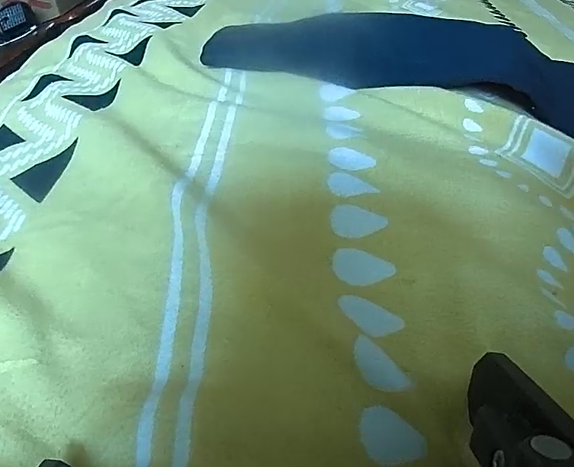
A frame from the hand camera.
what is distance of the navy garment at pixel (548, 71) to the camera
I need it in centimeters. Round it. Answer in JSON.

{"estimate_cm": 30}

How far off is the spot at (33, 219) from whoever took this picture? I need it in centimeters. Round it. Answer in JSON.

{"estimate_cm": 16}

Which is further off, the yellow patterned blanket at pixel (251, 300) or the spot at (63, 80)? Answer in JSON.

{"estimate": "spot at (63, 80)"}

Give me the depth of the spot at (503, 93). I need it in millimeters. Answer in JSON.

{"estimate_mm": 242}

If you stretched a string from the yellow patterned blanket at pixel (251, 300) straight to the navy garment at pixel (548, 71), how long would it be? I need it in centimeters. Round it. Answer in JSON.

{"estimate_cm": 31}

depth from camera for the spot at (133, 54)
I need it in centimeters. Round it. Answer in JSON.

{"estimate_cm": 30}

